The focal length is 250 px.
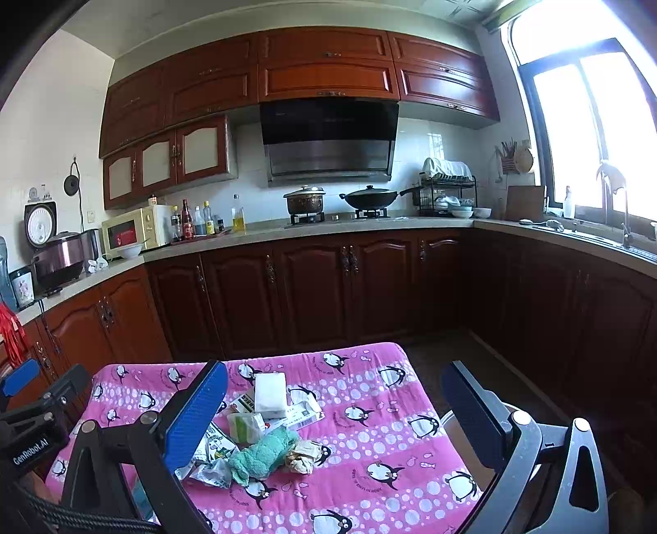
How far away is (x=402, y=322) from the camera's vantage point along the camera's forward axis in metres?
1.52

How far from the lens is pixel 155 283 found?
4.086 feet

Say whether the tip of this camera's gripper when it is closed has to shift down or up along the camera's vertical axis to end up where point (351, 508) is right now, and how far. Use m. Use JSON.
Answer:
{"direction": "down", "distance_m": 0.259}

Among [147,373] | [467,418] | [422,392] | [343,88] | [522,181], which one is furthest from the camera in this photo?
[522,181]

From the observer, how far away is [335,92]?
122.3 centimetres

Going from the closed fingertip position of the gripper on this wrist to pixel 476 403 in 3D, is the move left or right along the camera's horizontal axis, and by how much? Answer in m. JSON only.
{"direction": "right", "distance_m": 0.054}

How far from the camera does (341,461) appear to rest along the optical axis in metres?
0.34

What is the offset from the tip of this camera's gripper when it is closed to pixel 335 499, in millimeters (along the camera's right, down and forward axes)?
(5, 256, 138)

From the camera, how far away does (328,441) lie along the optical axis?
378 mm

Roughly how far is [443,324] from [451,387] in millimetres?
1641

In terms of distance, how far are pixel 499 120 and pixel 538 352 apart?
177.0 centimetres

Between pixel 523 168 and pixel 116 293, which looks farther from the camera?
pixel 523 168

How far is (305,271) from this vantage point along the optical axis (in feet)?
4.42

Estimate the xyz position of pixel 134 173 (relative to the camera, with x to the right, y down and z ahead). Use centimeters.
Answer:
(-139.4, -83.5, 124.6)

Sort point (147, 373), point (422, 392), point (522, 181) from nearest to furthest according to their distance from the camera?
point (422, 392) → point (147, 373) → point (522, 181)

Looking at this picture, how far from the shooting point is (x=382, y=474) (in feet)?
0.99

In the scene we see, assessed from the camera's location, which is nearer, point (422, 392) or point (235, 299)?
point (422, 392)

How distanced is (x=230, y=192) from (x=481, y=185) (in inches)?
82.48

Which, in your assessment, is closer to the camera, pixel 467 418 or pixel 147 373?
pixel 467 418

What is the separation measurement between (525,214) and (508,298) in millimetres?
761

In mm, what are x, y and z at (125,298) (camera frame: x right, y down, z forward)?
(-1074, 35, 1006)

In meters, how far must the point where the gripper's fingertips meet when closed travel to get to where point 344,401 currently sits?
0.39

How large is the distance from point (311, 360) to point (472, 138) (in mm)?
2327

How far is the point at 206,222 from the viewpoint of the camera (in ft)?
5.00

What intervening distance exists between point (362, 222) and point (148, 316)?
1.34 meters

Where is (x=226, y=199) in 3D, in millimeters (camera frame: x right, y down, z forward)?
(-763, -675, 1652)

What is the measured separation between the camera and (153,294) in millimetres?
1265
